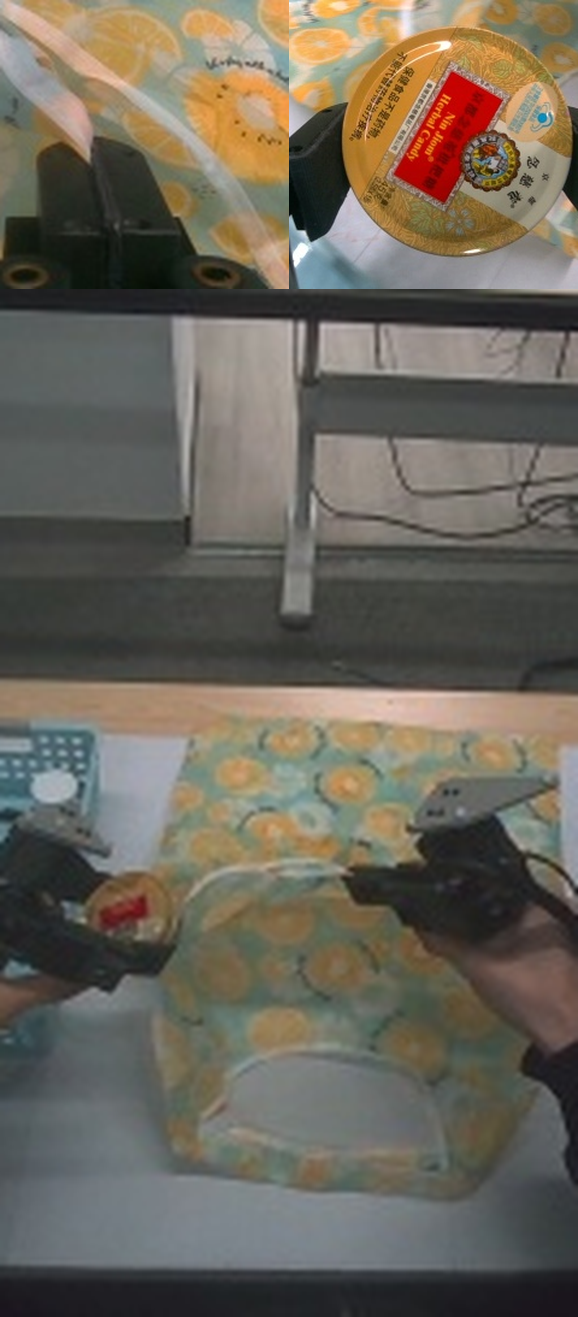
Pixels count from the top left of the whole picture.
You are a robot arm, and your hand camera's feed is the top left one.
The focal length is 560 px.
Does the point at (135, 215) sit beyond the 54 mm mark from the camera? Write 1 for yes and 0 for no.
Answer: 1
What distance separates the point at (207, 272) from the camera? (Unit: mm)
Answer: 76
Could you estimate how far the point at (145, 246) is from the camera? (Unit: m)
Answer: 0.081
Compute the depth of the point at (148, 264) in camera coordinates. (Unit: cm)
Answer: 8.1
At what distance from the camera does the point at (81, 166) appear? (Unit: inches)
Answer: 4.3
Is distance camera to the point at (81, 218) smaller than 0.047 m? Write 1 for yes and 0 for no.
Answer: 0
